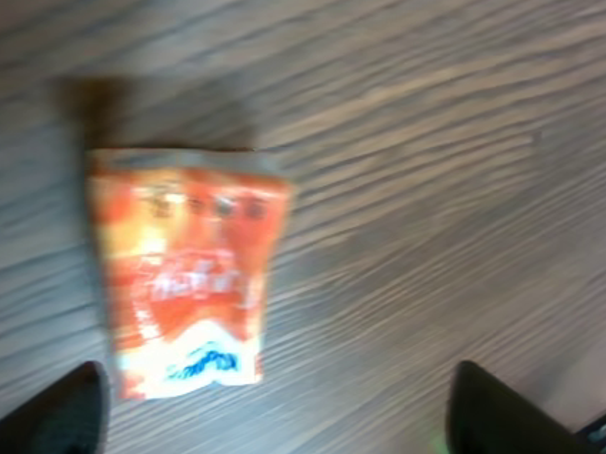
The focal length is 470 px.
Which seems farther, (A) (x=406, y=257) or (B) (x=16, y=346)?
(A) (x=406, y=257)

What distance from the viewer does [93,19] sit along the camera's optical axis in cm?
11.0

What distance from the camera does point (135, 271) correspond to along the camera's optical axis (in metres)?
0.12

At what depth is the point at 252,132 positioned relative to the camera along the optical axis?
0.474ft

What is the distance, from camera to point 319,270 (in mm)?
186

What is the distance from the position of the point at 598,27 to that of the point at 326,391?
0.20m

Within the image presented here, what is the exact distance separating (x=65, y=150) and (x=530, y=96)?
175 mm

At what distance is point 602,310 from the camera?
1.050 ft

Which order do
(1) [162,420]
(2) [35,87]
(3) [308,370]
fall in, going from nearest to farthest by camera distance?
(2) [35,87], (1) [162,420], (3) [308,370]

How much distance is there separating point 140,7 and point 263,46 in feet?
0.12

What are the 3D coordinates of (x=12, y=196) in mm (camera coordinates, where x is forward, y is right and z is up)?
(121, -80, 8)

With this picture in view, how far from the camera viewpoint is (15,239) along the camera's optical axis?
0.416ft

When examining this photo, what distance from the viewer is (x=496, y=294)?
25.4 cm

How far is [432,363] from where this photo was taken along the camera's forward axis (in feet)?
0.85

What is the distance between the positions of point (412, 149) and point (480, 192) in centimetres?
4.9

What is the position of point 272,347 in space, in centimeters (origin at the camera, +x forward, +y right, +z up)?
(19.7, -1.3, -5.1)

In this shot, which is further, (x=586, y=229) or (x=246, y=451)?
(x=586, y=229)

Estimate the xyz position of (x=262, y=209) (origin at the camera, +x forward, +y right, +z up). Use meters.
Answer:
(0.124, -0.011, 0.005)

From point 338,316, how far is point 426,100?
0.316 ft

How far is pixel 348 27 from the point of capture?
0.466ft

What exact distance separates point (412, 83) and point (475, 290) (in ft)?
0.41

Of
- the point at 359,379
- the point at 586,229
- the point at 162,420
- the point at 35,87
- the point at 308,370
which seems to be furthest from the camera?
the point at 586,229

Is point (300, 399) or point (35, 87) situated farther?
point (300, 399)
